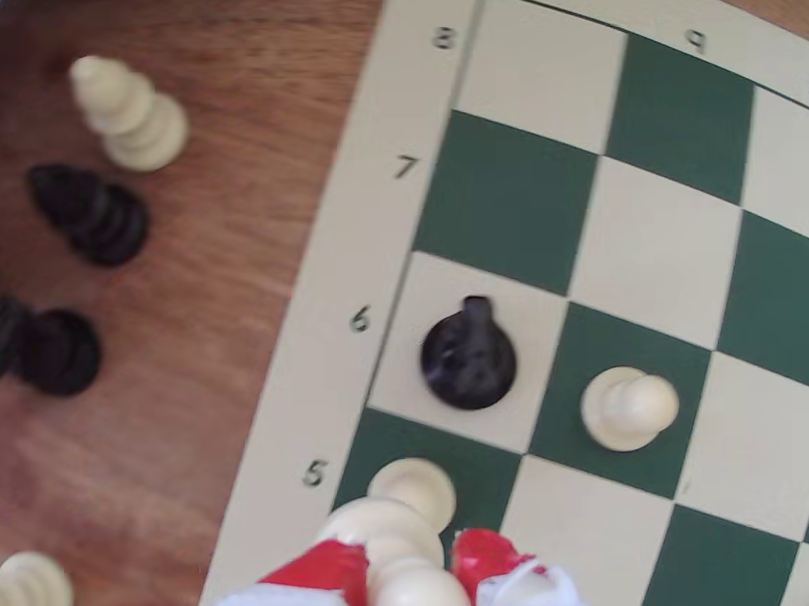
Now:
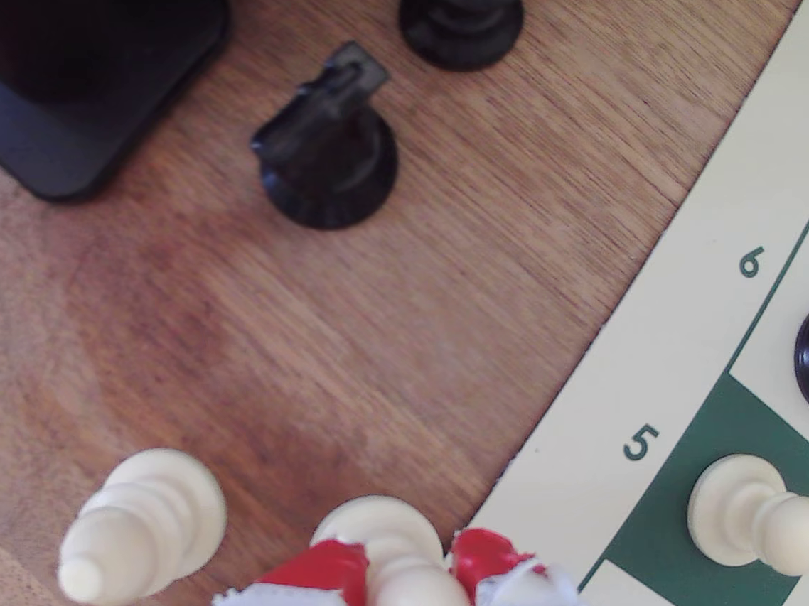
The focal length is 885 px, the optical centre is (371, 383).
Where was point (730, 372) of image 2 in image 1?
[369, 404]
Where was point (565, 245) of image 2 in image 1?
[220, 355]
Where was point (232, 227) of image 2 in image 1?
[21, 409]
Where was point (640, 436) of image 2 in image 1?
[313, 468]
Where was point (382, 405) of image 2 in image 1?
[136, 493]
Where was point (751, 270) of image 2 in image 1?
[362, 325]
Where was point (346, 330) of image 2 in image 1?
[102, 453]
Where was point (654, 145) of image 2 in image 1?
[266, 262]
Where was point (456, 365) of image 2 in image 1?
[172, 456]
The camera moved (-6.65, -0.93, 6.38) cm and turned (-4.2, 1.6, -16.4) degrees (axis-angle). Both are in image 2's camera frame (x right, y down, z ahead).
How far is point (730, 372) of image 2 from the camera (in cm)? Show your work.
In image 1: (369, 404)
Lens distortion: too large to triangulate
Depth ≈ 13.7 cm
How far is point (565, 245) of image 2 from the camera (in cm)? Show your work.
In image 1: (220, 355)
Lens distortion: small
Without the rotation = (220, 355) rotated by (4.2, -1.6, 16.4) degrees = (217, 245)
Disparity in x = 217 - 565 = -348 px
Pixels from centre = 217 - 371 = -154 px
Depth = (focal length * move right - pixels from centre * move ahead) / disparity = (885 * (-6.65) - (-154) * 6.38) / (-348) = (-5885.25 - (-982.52)) / (-348) = -4902.73 / (-348) = 14.1 cm
